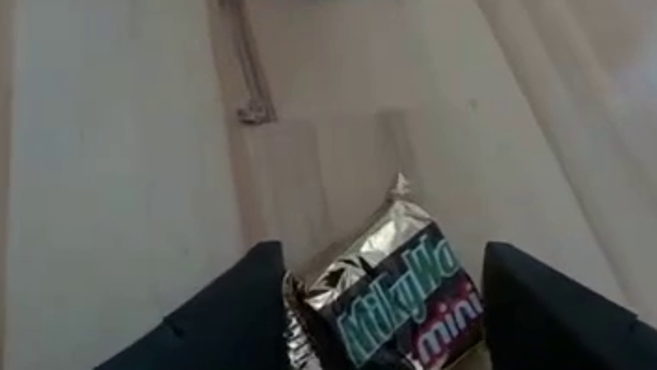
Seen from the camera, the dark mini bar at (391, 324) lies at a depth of 0.099 m.
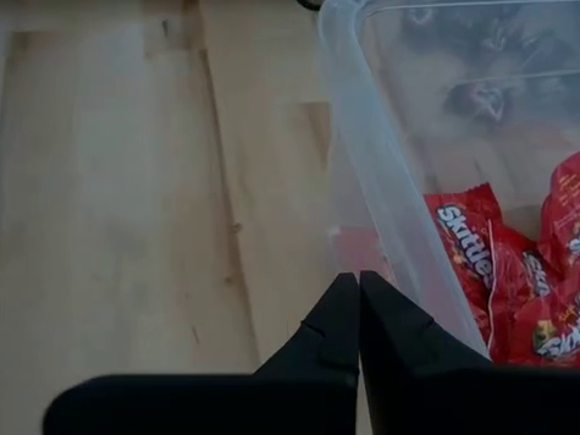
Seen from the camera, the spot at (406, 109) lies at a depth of 0.299 m.
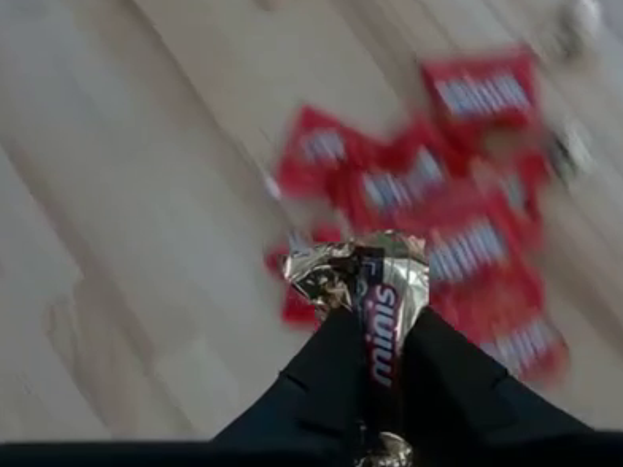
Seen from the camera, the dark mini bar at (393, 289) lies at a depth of 0.095 m.
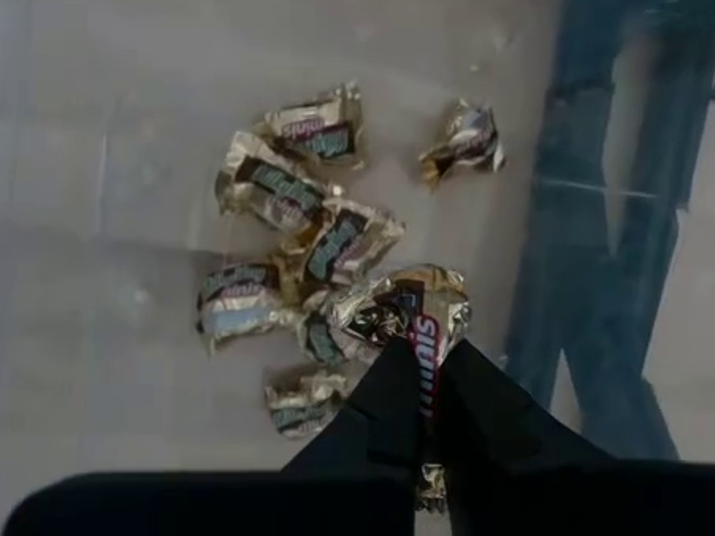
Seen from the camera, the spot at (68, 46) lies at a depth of 0.214 m.
